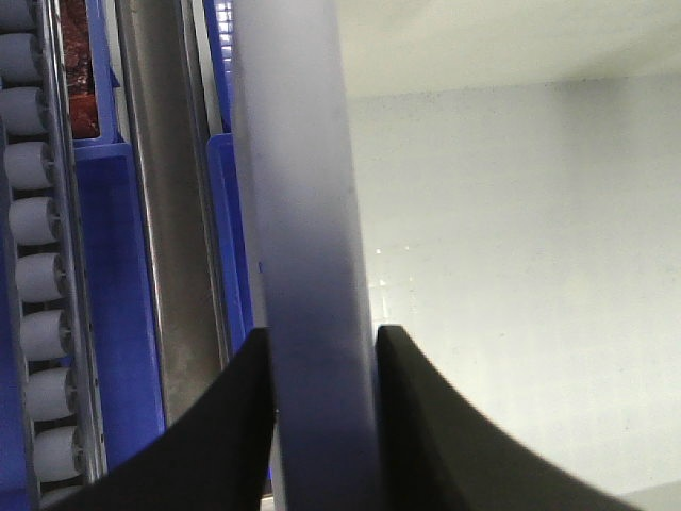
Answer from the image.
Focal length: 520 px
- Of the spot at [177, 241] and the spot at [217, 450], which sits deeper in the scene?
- the spot at [177, 241]
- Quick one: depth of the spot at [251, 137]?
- 8.7 cm
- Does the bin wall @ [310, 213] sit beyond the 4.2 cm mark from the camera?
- yep
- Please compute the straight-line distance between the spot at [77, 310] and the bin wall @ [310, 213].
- 30.2 cm
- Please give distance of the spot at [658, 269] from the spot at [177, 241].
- 29.0 cm
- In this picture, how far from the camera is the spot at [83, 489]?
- 6.2 cm
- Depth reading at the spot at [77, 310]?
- 33.6 cm
